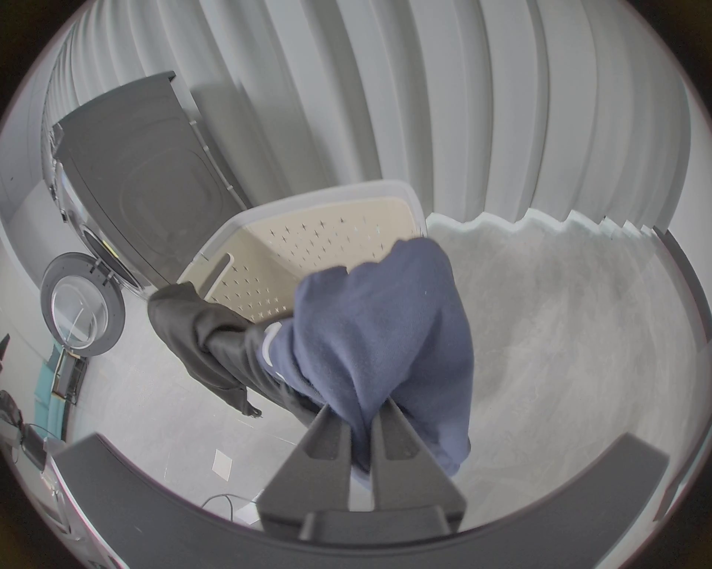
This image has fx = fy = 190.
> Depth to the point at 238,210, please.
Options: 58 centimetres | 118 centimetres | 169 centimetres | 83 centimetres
58 centimetres
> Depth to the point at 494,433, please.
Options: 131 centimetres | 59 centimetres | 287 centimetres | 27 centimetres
27 centimetres
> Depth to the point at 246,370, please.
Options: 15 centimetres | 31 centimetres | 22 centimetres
15 centimetres
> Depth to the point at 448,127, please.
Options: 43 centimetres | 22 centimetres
43 centimetres
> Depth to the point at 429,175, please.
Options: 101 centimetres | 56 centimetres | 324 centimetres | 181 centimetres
56 centimetres
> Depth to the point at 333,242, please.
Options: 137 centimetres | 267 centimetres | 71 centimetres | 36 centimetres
36 centimetres
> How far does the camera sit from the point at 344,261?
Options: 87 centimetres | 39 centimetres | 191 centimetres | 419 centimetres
39 centimetres
